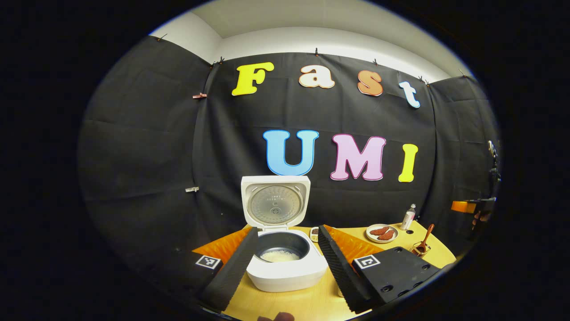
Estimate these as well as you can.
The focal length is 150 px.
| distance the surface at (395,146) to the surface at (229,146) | 1.083 metres. |
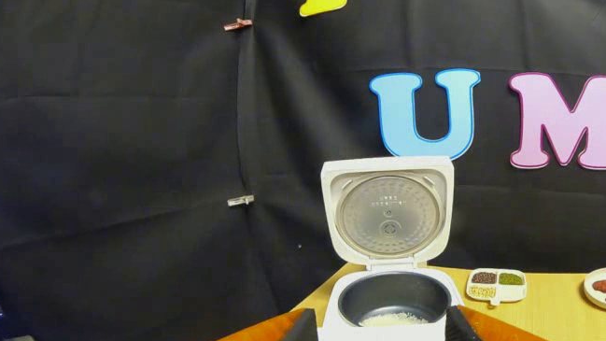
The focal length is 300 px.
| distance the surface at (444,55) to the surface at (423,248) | 0.623 metres. |
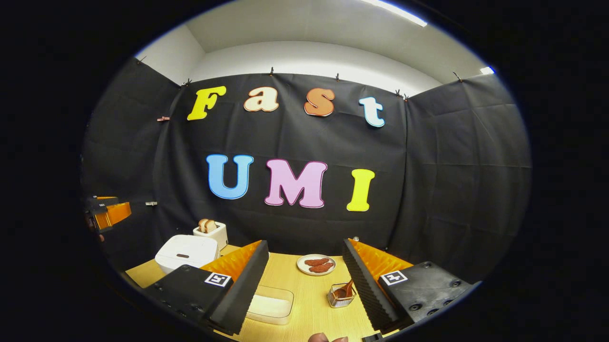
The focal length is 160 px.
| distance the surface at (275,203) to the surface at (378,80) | 1.483 metres. |
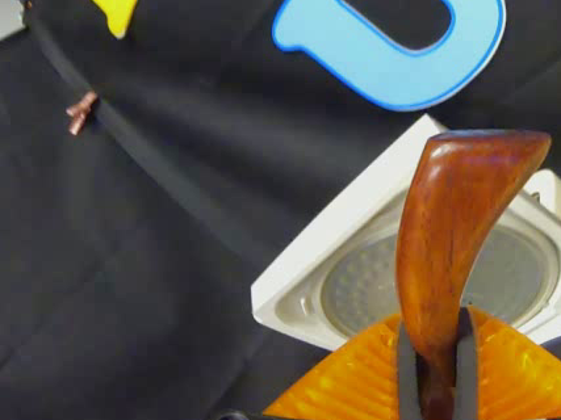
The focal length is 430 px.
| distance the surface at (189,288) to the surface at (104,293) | 0.294 metres. |
